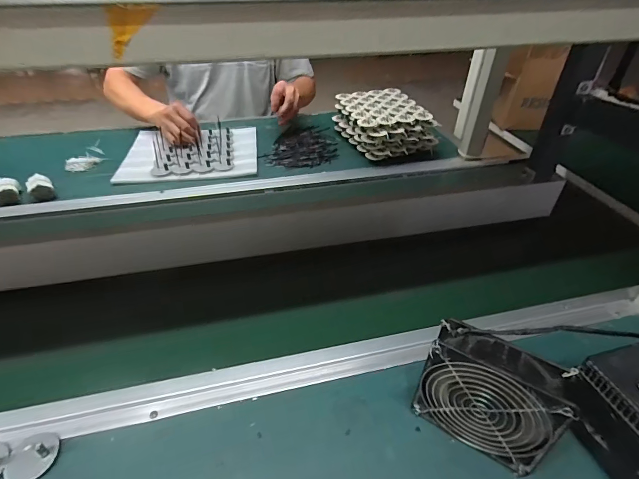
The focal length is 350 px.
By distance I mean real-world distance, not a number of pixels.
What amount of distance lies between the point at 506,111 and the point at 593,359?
2.841ft

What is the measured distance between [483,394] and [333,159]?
0.651 metres

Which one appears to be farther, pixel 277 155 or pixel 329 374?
pixel 277 155

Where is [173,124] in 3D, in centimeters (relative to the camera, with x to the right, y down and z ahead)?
(-36.2, -28.5, 87.8)

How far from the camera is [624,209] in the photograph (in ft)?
2.312

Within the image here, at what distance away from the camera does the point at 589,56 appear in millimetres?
492

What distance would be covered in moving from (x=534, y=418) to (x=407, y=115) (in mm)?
705

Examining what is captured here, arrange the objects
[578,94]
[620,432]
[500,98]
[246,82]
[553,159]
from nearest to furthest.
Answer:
[620,432]
[578,94]
[553,159]
[500,98]
[246,82]

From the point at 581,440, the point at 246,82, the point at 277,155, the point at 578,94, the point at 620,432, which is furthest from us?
the point at 246,82

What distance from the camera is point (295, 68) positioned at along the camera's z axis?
1175mm

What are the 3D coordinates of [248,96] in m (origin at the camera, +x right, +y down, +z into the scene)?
(-0.229, -0.464, 1.149)

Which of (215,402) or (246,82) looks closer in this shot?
(215,402)

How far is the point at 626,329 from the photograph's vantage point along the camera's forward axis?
493 millimetres

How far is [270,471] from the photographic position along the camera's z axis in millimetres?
348

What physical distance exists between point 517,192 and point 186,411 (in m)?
0.653

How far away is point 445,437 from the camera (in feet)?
1.218

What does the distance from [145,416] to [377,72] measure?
1.014m

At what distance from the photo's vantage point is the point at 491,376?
1.010 ft

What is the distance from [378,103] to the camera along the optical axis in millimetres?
915

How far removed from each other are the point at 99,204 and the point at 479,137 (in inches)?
34.12

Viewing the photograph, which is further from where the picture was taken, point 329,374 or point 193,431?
point 329,374

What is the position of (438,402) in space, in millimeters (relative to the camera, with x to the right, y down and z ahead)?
(121, 167, 361)

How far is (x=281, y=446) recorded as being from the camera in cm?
36.5
